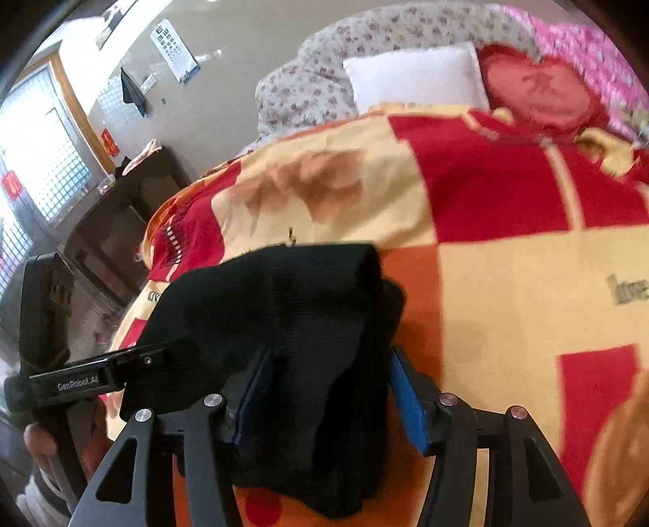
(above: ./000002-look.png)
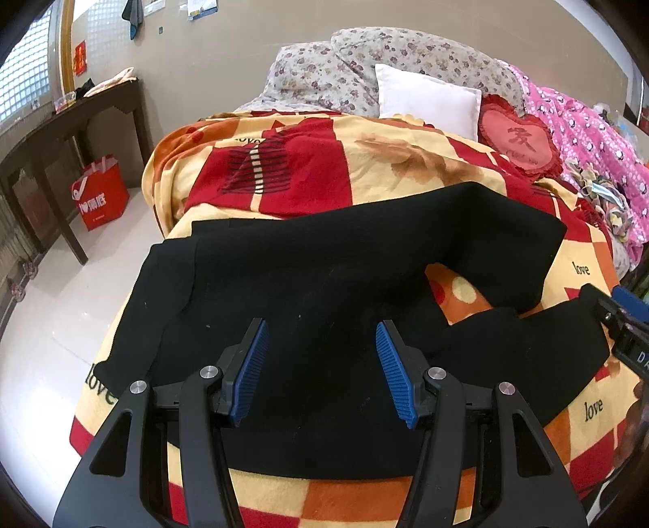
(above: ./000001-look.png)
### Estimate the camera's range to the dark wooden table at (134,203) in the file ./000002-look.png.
I'd say 1743 mm.

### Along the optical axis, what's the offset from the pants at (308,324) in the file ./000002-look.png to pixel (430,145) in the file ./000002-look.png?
54 mm behind.

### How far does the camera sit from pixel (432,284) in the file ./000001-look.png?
237 mm, roughly.

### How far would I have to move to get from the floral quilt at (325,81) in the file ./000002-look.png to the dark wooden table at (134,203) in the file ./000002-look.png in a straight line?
Around 2120 mm.

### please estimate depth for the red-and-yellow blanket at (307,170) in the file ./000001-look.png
Looks like 324 mm.

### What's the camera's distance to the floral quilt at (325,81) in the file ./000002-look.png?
624 mm or so.

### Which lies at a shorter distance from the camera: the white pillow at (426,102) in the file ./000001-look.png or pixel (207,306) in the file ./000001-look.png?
Pixel (207,306) in the file ./000001-look.png is closest.

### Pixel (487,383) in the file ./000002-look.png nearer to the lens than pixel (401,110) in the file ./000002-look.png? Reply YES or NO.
YES

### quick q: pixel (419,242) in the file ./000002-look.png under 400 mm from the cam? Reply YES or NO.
YES

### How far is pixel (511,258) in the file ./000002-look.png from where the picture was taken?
Close to 150 mm.

